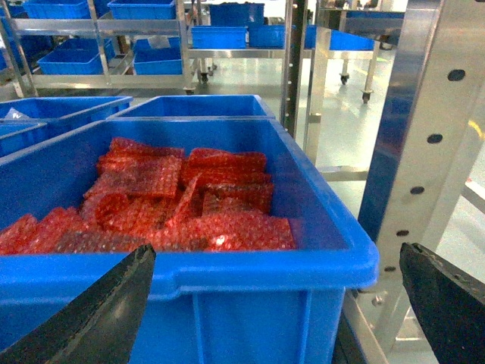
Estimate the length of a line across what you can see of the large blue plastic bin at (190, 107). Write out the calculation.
Actual span ≈ 34.7 cm
Edges: (129, 108), (266, 106)
Span in the image = √((266 − 129)² + (108 − 106)²) = 137 px
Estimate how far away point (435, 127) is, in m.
0.244
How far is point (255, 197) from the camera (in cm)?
50.7
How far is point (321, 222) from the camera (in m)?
0.237
